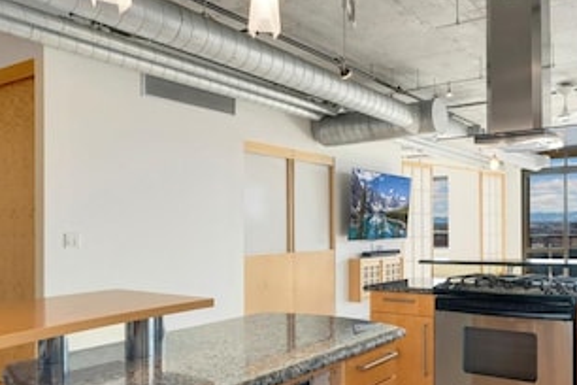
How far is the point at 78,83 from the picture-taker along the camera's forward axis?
454 centimetres

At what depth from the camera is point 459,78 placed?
560 cm

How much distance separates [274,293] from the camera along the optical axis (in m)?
6.12

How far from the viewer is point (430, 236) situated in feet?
29.7

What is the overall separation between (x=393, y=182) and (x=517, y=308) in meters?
4.86

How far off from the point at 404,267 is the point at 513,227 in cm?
363

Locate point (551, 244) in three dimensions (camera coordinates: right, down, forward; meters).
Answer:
(5.15, 1.01, 9.90)

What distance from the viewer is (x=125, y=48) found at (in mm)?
4261

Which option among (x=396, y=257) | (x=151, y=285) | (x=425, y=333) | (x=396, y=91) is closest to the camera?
(x=425, y=333)

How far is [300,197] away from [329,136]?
78cm

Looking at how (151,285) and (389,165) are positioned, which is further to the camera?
(389,165)

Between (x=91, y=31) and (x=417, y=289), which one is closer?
(x=417, y=289)

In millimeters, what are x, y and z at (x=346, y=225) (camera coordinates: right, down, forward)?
(772, 434, 7007)

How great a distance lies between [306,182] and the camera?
21.7 ft

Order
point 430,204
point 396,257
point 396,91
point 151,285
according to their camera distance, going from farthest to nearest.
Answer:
point 430,204 → point 396,257 → point 396,91 → point 151,285

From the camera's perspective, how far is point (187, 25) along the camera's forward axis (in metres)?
3.60

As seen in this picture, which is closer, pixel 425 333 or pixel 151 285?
pixel 425 333

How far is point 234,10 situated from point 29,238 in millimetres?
2293

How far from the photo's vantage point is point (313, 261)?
6.62m

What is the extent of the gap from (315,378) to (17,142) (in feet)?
12.5

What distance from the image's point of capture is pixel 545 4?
9.32ft

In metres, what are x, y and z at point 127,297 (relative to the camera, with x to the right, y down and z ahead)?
(-0.51, 0.35, 1.90)

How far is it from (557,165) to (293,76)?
24.5 ft
